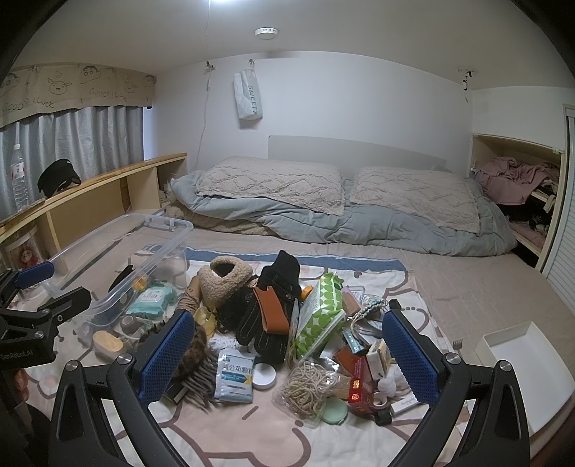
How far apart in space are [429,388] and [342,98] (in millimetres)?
1383

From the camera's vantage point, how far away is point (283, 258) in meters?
0.542

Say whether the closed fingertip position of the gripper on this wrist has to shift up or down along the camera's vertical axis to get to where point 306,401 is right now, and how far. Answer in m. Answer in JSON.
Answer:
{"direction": "down", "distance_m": 0.205}

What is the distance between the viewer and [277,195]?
0.917 m

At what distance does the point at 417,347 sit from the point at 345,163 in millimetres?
1307

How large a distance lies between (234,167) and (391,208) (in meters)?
0.754

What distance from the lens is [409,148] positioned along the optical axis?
1.142 meters

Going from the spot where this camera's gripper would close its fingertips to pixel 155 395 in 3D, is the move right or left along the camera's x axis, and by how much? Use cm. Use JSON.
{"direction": "left", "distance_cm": 5.6}

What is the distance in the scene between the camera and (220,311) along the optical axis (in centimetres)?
46.4

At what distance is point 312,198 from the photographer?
0.906 m

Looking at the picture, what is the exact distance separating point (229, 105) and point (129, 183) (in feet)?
2.513

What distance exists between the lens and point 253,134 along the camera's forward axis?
1207 mm

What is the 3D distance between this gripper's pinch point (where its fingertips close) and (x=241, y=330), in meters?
0.272

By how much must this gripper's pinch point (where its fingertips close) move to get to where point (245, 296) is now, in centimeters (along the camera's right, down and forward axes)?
(-9.5, 6.9, 33.9)

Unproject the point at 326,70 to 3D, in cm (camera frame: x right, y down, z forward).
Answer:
(22.0, -103.5, 98.0)

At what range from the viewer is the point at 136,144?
1092 millimetres

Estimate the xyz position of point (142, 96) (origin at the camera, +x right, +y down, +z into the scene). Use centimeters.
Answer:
(-97.1, -100.1, 97.2)

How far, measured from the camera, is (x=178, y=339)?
0.305 ft

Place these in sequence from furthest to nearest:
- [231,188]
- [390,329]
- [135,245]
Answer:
[231,188], [135,245], [390,329]

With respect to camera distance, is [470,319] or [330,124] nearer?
[470,319]

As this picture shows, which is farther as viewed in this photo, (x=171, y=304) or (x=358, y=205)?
(x=358, y=205)

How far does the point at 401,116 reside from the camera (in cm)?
105.4

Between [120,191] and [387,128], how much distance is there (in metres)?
1.631

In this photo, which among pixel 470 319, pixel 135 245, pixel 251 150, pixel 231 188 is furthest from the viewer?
pixel 251 150

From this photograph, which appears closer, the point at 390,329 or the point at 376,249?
the point at 390,329

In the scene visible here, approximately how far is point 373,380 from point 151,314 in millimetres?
492

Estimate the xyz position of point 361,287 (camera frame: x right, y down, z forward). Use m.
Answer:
(0.184, 0.101, 0.542)
